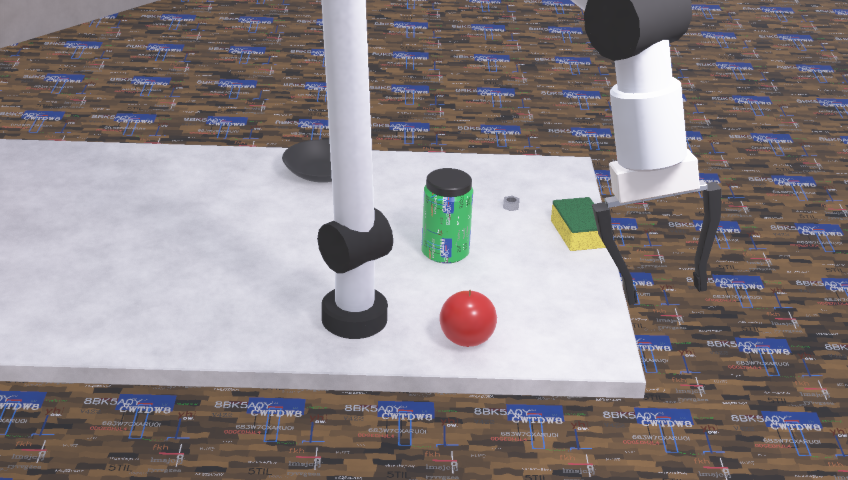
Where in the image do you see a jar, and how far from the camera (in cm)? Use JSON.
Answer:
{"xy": [447, 215], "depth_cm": 196.5}

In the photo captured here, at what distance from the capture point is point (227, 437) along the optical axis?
288.3cm

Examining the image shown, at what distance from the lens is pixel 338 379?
1.771 meters

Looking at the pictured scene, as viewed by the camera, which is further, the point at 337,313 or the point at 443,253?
the point at 443,253

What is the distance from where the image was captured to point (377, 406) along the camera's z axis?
2.996 meters

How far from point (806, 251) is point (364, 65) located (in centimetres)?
230.1

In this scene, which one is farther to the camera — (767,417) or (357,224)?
(767,417)

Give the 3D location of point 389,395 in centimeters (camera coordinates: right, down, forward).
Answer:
(-7.9, 35.7, 303.3)

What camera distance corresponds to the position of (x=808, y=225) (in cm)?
378.7

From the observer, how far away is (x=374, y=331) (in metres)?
1.836

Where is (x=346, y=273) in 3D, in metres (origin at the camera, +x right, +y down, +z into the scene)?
(-0.106, 0.046, 1.801)

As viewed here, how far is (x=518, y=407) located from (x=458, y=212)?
44.88 inches

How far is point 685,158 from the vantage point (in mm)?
1320

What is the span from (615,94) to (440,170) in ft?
2.368

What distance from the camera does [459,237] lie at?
199.0 cm

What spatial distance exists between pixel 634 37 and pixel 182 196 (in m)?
1.108

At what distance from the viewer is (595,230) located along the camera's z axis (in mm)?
2048

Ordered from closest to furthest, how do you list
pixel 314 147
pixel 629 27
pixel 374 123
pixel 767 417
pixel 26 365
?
pixel 629 27 → pixel 26 365 → pixel 314 147 → pixel 767 417 → pixel 374 123
